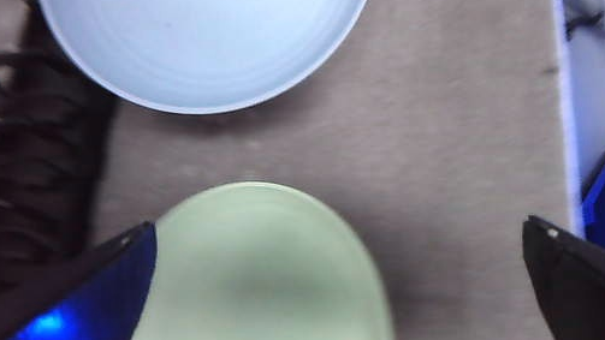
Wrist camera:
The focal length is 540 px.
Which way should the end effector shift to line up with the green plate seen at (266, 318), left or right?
left
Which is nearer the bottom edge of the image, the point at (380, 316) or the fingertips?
the point at (380, 316)
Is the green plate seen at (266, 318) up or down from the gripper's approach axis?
down
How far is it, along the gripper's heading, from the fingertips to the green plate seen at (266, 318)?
18 cm
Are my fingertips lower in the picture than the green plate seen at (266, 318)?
no
